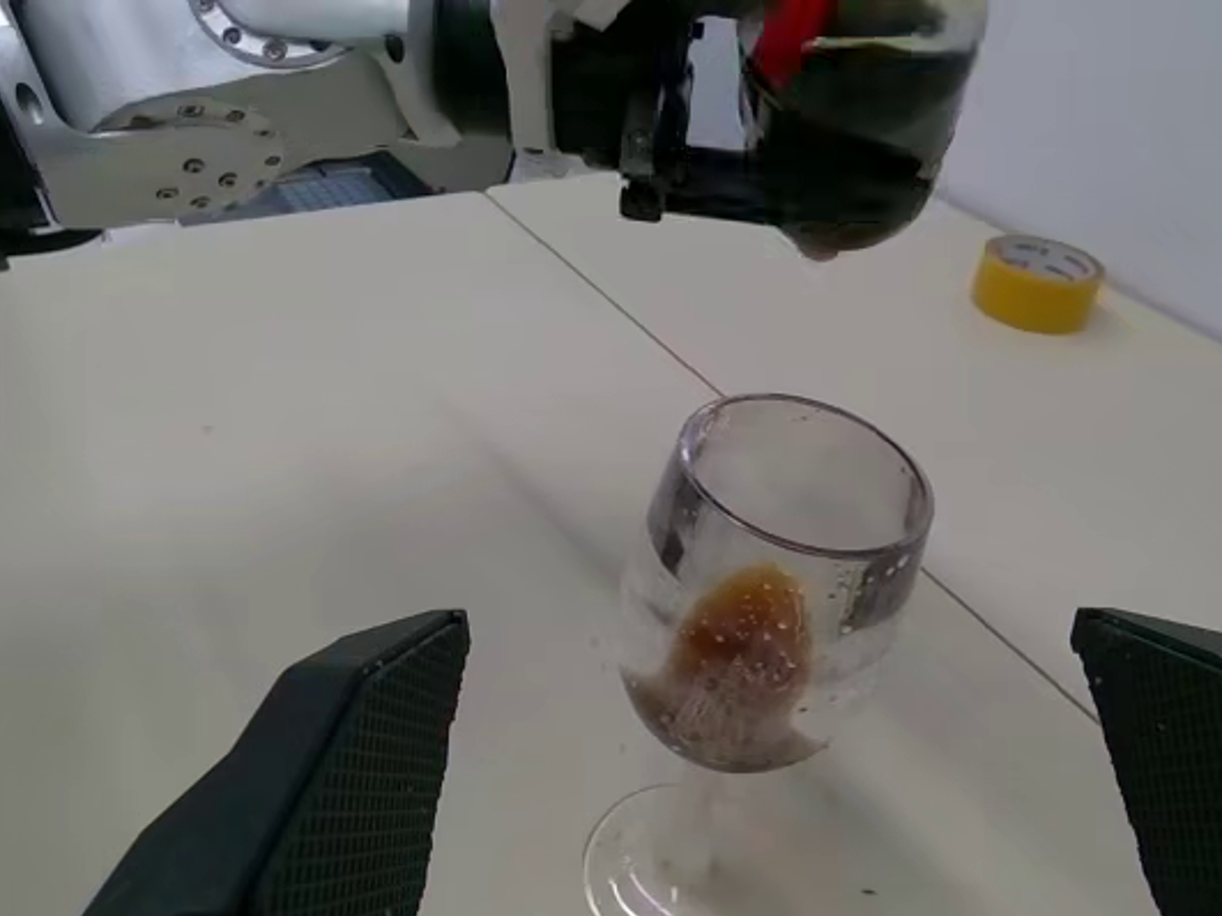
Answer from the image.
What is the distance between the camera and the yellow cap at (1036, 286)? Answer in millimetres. 602 millimetres
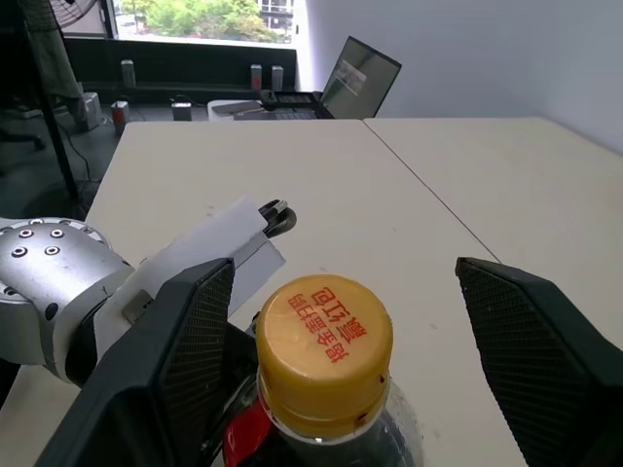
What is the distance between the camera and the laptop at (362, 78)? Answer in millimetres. 943 millimetres
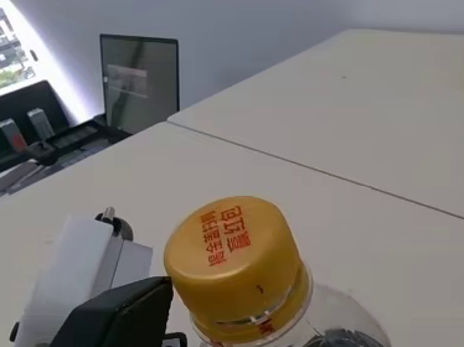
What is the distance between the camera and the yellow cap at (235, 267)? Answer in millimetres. 100 millimetres
